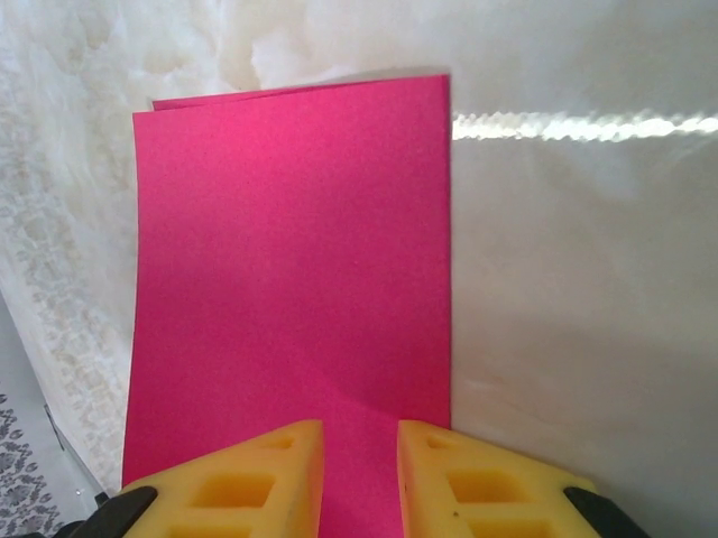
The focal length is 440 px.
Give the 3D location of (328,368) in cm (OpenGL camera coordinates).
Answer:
(-0.7, -2.1, -9.8)

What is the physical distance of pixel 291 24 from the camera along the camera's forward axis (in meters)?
0.078

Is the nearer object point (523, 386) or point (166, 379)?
point (523, 386)

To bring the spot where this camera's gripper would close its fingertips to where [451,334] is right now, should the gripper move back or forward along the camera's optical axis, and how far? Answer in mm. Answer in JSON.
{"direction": "back", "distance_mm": 17}

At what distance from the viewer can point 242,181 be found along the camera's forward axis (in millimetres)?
98

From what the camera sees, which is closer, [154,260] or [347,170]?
[347,170]

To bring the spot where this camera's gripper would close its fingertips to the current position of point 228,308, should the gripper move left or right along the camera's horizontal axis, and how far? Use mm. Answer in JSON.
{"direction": "left", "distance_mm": 35}

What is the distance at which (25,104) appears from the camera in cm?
20.0

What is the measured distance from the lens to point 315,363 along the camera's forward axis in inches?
3.93

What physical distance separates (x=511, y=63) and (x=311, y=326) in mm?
64

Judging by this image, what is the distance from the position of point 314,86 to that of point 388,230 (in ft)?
0.096

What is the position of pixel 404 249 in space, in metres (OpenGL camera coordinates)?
(0.008, 0.004, -0.077)

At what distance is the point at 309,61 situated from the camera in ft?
0.257

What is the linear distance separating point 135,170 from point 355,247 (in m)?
0.097

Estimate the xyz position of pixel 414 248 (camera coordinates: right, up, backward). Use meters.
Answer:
(0.009, 0.004, -0.075)

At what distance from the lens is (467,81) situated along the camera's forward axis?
0.198ft

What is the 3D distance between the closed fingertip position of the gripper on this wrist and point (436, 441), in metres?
0.020

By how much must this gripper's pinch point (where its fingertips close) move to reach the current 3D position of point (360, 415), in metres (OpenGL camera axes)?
(0.000, 0.004, -0.003)

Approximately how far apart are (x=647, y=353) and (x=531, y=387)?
0.060 ft

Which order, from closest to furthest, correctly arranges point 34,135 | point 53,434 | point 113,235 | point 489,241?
point 489,241 → point 113,235 → point 34,135 → point 53,434

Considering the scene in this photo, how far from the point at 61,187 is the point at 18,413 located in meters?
0.550

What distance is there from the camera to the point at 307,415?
0.349 ft

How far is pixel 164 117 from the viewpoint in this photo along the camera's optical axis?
0.363 feet

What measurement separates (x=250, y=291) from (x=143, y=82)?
0.068 meters

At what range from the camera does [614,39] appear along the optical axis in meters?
0.048

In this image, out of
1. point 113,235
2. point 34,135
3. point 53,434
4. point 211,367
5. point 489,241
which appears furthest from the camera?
point 53,434

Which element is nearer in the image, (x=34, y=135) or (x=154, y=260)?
(x=154, y=260)
